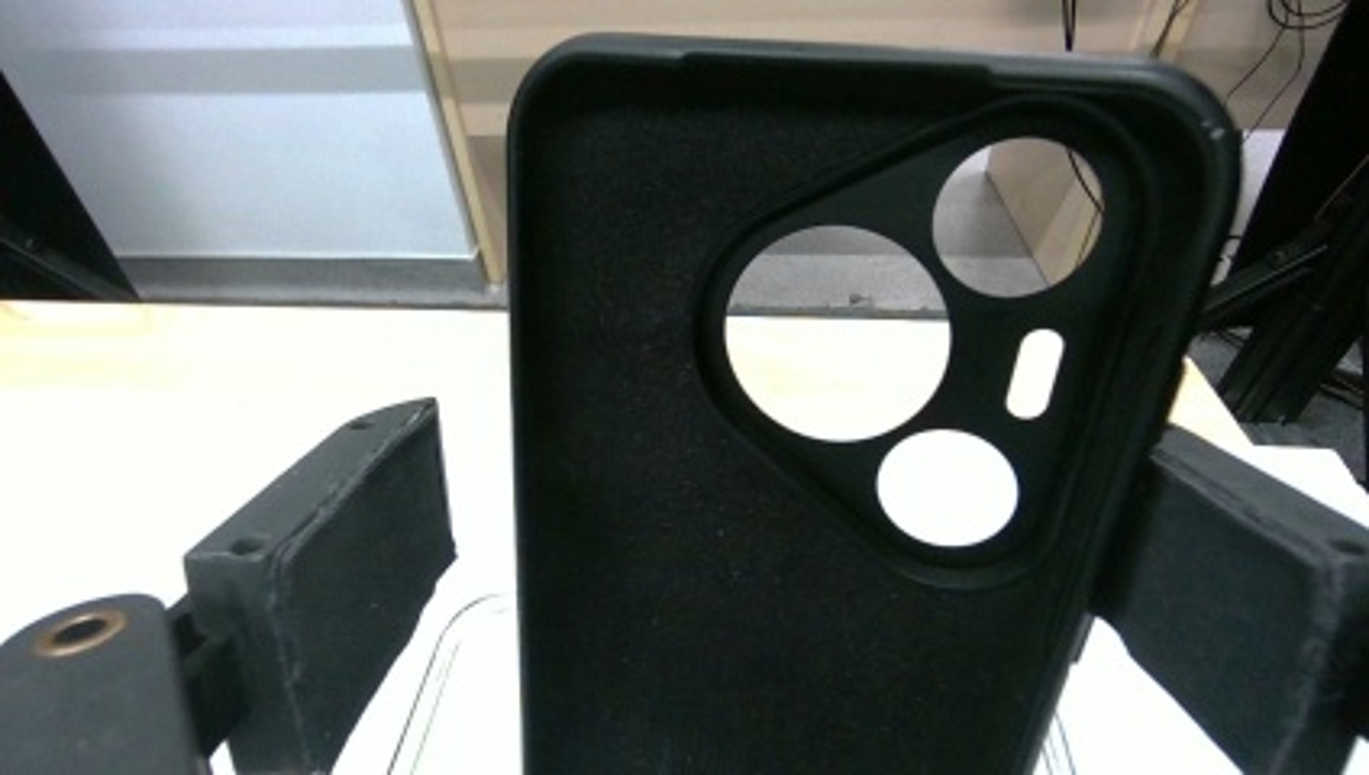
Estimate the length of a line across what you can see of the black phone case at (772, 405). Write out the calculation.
Real size ≈ 6.7 cm
Opposite edges: (514, 405), (1167, 405)
Apparent size = 1167 − 514 = 653 px
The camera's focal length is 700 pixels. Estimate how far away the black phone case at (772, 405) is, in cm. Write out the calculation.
Depth = focal length × real size / apparent size = 700 × 6.7 / 653 = 7.2 cm
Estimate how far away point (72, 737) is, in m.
0.05
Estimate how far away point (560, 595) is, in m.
0.09
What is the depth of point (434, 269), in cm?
147.8
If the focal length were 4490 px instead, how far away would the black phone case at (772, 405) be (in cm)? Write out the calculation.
Depth = focal length × real size / apparent size = 4490 × 6.7 / 653 = 46.1 cm
